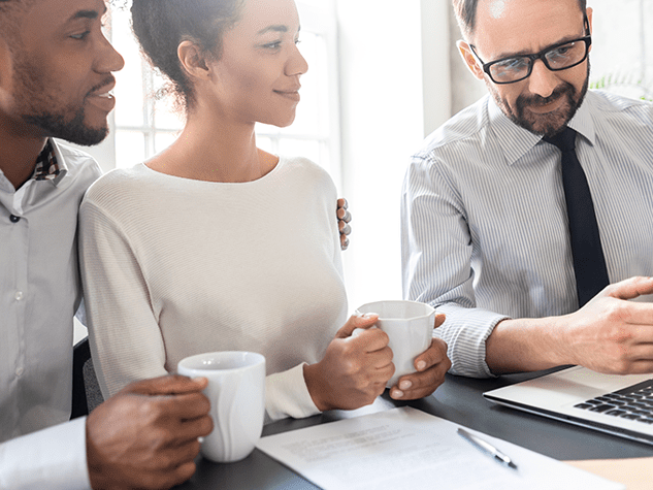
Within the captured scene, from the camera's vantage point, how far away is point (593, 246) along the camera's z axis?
3.26 ft

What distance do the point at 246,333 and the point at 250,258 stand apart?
0.09 metres

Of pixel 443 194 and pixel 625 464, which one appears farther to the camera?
pixel 443 194

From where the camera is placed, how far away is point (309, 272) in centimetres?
88

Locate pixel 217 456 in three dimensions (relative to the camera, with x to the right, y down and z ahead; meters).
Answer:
(-0.10, 0.19, 0.61)

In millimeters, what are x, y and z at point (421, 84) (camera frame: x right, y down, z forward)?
(176, -299, 1174)

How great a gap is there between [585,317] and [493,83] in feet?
1.63

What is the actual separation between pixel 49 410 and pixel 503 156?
793 mm

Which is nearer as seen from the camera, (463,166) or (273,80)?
(273,80)

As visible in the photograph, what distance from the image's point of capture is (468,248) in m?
1.08

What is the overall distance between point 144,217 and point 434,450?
16.4 inches

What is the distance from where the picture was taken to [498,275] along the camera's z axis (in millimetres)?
1121

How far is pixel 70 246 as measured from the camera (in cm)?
77

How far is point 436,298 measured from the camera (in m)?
1.03

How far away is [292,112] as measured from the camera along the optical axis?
0.85m

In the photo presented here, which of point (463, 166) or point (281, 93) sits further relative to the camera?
point (463, 166)

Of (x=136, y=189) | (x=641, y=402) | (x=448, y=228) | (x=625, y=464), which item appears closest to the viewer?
(x=625, y=464)

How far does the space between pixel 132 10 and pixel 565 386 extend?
2.40 ft

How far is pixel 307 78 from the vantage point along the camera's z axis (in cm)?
118

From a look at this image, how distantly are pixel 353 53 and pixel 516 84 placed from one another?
34cm

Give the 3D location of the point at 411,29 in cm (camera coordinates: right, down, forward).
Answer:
(16, -40, 116)

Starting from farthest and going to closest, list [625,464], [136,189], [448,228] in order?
[448,228]
[136,189]
[625,464]

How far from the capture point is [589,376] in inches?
30.3
